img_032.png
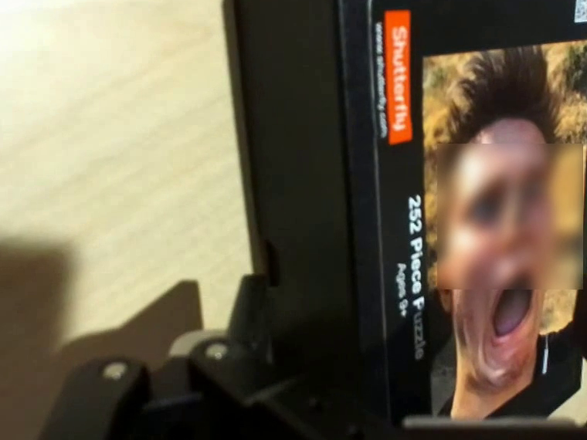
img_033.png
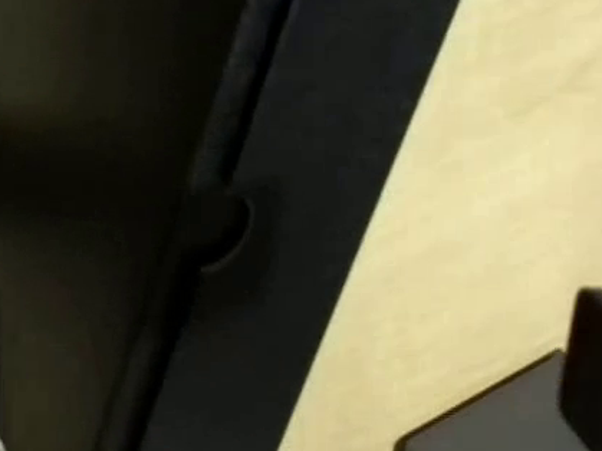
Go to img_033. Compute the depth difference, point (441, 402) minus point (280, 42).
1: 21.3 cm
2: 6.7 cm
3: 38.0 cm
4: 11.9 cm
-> 3
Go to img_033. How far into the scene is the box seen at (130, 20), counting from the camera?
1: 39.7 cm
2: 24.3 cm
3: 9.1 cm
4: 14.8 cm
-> 2
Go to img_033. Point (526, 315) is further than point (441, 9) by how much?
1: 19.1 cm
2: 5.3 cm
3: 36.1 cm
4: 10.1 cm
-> 3
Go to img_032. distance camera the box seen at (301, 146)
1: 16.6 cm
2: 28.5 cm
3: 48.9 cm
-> 1
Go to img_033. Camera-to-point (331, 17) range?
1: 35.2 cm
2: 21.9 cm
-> 2
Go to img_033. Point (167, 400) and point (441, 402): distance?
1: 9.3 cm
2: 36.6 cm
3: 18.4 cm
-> 2
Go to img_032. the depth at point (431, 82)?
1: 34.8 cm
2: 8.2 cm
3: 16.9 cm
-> 3
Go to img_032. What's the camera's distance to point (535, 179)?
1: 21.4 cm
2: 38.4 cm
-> 1
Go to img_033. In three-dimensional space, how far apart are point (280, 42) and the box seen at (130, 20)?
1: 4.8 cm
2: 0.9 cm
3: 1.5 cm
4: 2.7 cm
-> 1
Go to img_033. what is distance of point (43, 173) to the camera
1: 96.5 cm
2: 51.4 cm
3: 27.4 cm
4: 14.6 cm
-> 3
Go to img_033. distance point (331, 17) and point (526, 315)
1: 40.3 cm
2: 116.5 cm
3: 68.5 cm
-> 1
